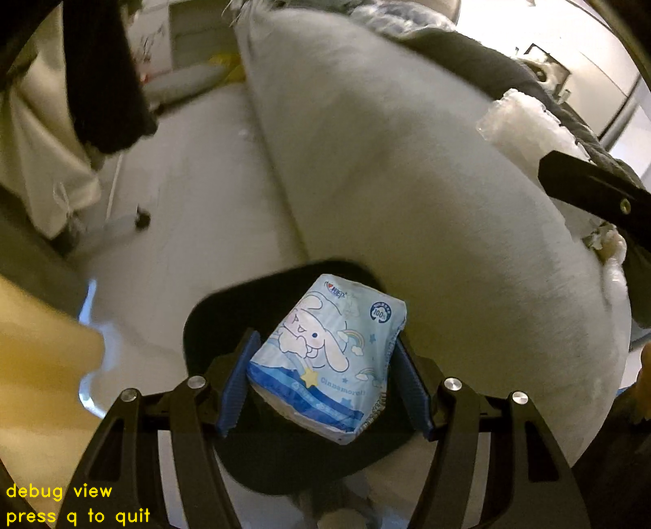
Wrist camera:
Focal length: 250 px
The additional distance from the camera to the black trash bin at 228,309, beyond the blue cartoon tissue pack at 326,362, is 12.6 centimeters.
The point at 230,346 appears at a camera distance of 21.7 centimeters.
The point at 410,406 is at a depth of 8.2 centimeters.
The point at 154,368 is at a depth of 41.8 centimeters.
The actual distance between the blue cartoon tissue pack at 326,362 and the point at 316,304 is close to 3.2 centimeters.
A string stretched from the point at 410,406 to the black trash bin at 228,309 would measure 19.5 centimeters.
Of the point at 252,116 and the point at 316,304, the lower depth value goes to the point at 316,304.
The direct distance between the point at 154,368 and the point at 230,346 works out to 36.8 centimeters.
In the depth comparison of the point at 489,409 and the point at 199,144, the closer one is the point at 489,409.
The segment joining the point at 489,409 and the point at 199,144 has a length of 93.0 centimeters.
